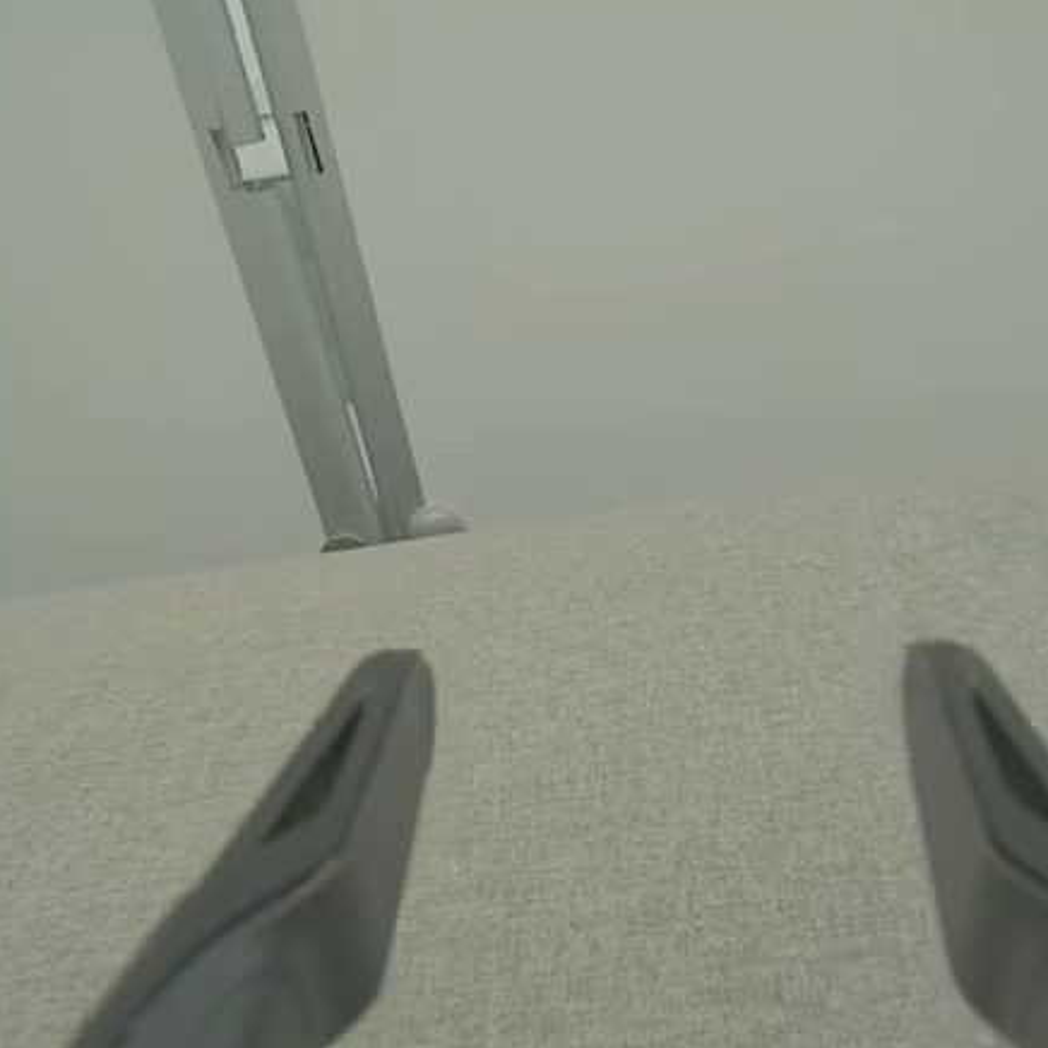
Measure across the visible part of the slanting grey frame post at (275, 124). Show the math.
Real span ≈ 7.8 cm
Opposite edges: (197, 148), (324, 110)
Span in pixels = √((324 - 197)² + (148 - 110)²) = 133 px
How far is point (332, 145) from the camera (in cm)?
70.4
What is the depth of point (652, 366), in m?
0.778
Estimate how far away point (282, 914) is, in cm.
7.7
